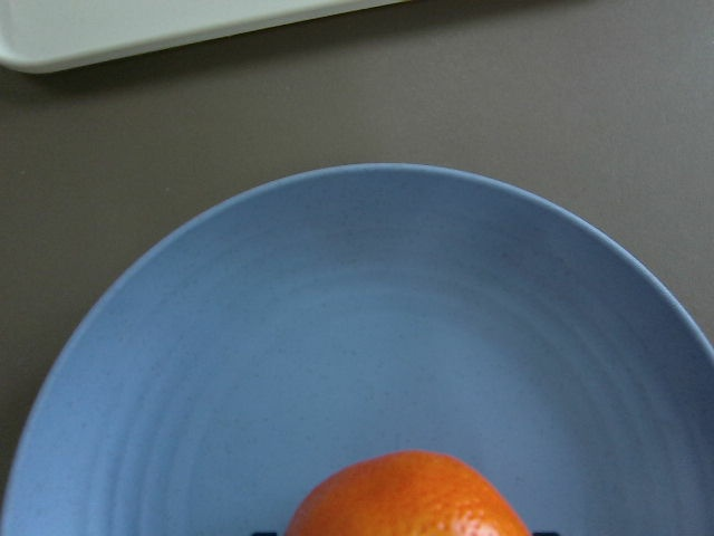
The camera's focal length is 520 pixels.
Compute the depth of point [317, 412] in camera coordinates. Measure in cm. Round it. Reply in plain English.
Point [317, 412] sits 18cm from the camera.
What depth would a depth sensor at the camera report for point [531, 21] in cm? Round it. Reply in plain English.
Point [531, 21] sits 22cm from the camera.
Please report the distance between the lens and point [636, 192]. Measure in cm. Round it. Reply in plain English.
Looking through the camera, point [636, 192] is about 20cm away.
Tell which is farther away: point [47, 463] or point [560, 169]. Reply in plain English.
Ranking point [47, 463] and point [560, 169] by depth, the farther comes out as point [560, 169].
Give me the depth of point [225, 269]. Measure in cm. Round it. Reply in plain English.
Along the camera's viewing axis, point [225, 269] is 18cm out.
